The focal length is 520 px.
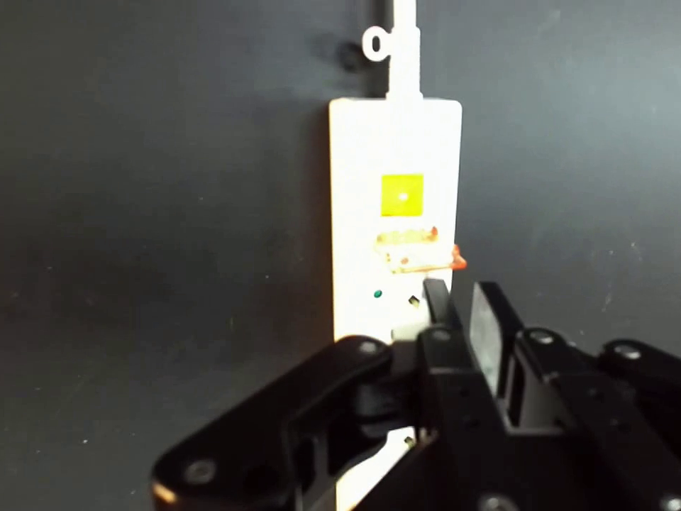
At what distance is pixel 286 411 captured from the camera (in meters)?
0.097

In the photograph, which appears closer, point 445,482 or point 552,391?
point 445,482

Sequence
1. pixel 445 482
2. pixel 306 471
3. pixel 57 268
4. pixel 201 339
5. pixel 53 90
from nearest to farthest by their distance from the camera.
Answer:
pixel 445 482 → pixel 306 471 → pixel 53 90 → pixel 57 268 → pixel 201 339

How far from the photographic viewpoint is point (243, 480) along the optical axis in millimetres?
84

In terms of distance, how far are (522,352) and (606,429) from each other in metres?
0.036

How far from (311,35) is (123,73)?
0.267 ft

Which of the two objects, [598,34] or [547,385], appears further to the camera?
[598,34]

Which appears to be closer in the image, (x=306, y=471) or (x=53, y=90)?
(x=306, y=471)

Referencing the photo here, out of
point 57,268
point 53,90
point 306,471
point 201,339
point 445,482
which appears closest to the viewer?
point 445,482

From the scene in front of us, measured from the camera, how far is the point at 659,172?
31.1cm

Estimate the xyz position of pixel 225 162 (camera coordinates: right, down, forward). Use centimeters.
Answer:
(-5.2, -4.3, 24.2)

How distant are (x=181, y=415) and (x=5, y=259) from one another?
111 mm

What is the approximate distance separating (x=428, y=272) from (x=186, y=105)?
138 mm

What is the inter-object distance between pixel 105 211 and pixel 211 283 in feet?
0.185

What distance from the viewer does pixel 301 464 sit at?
9.7 cm

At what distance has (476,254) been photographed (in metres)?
0.295

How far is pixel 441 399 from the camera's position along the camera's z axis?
0.094m

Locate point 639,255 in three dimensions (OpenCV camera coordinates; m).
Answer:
(0.194, 0.000, 0.328)

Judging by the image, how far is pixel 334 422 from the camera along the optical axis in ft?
0.363

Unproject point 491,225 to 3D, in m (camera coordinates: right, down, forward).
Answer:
(0.086, -0.017, 0.291)

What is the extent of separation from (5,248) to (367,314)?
0.165m

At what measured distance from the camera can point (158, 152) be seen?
0.233 m

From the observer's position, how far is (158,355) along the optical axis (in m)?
0.262
